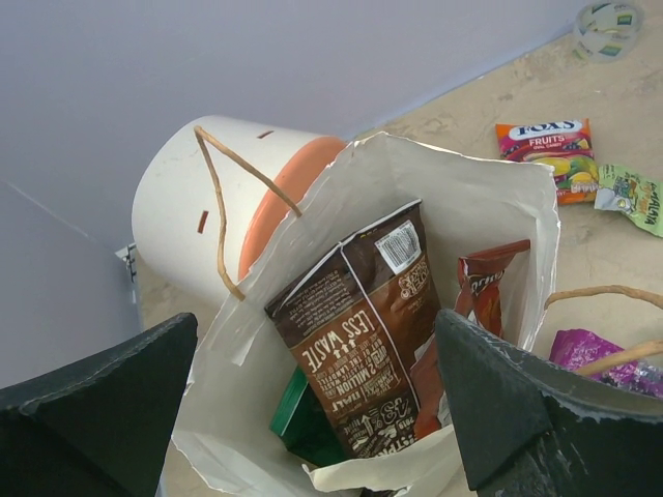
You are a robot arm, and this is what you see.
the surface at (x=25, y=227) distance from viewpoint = 0.55 m.
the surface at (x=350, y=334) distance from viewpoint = 0.33 m.
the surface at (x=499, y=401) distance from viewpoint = 0.09 m.
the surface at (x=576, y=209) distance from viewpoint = 0.55 m.
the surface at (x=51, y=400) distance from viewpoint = 0.07 m.
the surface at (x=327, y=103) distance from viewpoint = 0.66 m.
